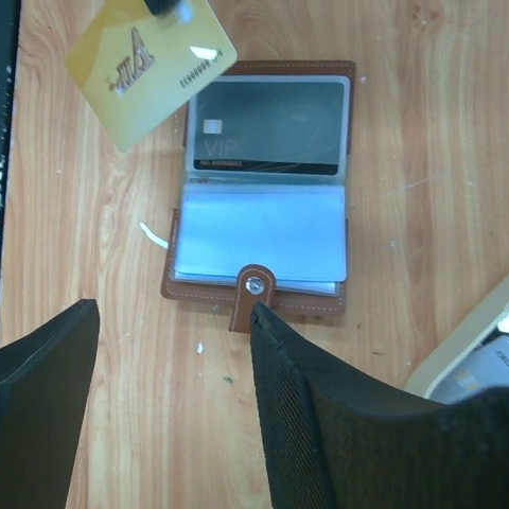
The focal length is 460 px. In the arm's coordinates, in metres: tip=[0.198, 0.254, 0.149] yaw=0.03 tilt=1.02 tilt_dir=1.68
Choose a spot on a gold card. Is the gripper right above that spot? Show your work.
Gold card: pixel (146, 58)
Where the gripper would land: (206, 316)
Gap right in the picture ~ -0.016 m
Gap up in the picture ~ 0.108 m
Picture right, in the arm's axes = (cos(yaw), sin(yaw)) = (cos(0.03), sin(0.03)) = (1.000, 0.030)
Picture up, in the arm's axes = (-sin(yaw), cos(yaw)) = (-0.030, 1.000)
Move = gap right * picture right + gap up * picture up = -0.016 * (1.000, 0.030) + 0.108 * (-0.030, 1.000) = (-0.019, 0.108) m
Target = tip + move = (0.198, 0.254) + (-0.019, 0.108) = (0.179, 0.362) m
Length of the move = sqrt((-0.019)**2 + 0.108**2) = 0.110 m
Lined up (within 0.02 m)? 0.110 >= 0.02, so no
